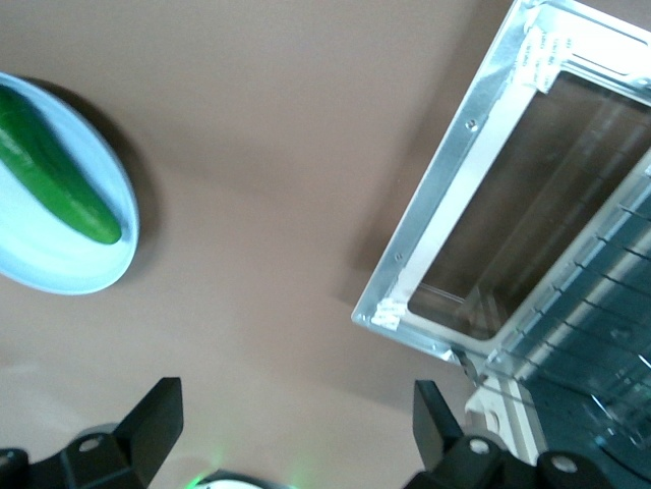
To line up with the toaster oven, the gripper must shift right.
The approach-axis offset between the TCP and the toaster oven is 8.6 inches.
